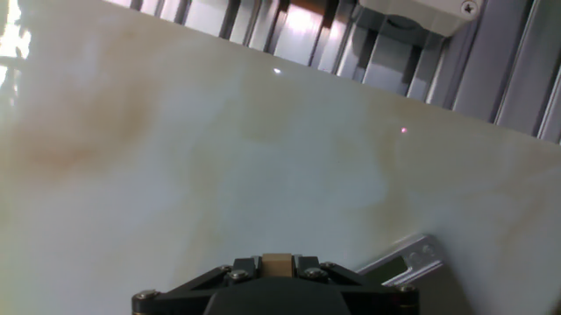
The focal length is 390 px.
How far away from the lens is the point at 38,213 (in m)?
0.34

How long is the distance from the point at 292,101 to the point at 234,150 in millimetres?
65

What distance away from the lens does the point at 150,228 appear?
0.34m

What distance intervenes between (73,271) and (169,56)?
7.99 inches

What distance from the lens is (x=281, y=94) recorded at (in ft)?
1.11

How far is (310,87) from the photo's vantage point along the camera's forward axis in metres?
0.34

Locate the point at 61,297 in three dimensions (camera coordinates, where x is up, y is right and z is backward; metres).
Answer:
(-0.124, -0.191, -0.343)

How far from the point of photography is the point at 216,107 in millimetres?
339

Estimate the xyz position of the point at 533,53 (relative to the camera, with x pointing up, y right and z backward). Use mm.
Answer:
(85, 211, -336)

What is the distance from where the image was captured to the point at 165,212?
0.34 metres

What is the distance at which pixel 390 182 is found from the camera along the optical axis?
338 mm

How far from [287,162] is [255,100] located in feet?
0.20

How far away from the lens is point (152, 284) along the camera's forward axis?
342 mm

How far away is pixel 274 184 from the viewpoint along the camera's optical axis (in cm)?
33.9

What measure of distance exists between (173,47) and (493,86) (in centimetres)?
27.3

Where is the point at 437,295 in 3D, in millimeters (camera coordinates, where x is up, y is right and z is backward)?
(-115, 126, -324)

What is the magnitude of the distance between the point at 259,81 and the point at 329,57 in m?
0.06

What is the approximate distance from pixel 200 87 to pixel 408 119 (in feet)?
0.59
